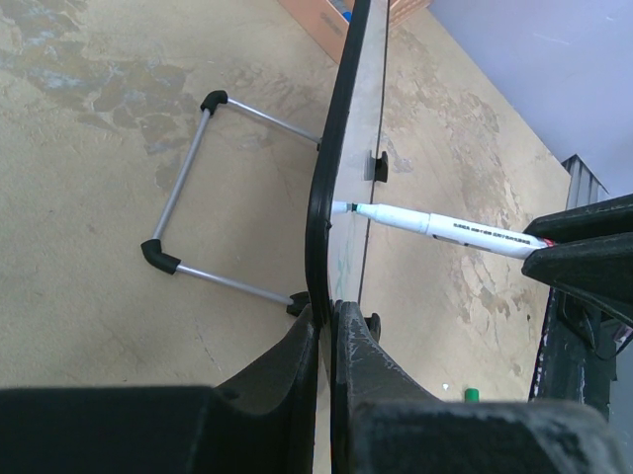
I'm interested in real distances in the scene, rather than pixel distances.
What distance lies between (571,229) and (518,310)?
32.8 centimetres

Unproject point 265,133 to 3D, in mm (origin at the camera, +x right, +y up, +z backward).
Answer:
(-42, 88, -369)

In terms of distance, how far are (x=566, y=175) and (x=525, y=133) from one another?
0.106 meters

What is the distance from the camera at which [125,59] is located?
0.328m

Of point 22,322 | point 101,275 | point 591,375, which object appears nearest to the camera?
point 22,322

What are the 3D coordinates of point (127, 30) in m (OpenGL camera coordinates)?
(-0.144, 0.159, -0.341)

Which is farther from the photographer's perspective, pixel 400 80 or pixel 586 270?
pixel 400 80

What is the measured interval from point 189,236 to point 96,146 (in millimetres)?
81

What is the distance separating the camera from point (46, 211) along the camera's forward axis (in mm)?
256

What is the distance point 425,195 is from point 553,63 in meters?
0.416

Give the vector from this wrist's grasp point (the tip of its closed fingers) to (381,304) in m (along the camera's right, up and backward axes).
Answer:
(0.048, -0.030, -0.204)

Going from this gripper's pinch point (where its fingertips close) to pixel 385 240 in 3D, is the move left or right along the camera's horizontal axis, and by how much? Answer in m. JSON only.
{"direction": "right", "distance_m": 0.057}

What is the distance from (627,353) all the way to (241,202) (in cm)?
54.1

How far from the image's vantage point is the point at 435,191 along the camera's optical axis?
46.3cm

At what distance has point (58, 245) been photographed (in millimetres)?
251

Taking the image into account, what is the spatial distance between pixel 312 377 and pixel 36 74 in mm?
300

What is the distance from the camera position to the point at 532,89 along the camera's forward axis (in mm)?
698

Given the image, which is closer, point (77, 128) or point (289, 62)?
point (77, 128)

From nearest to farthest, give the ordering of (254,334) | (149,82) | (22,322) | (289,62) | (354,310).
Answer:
1. (354,310)
2. (22,322)
3. (254,334)
4. (149,82)
5. (289,62)

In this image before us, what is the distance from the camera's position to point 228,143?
0.344m

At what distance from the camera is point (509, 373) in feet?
1.309

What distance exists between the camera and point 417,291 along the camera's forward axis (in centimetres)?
38.2

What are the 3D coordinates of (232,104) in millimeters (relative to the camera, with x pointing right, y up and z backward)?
(-68, 110, -362)

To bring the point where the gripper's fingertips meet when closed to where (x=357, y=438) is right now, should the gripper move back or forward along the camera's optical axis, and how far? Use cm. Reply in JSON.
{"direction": "back", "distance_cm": 11.5}

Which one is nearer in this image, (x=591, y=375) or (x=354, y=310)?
(x=354, y=310)

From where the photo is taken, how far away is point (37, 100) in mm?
281

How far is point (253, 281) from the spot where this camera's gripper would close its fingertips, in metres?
0.163
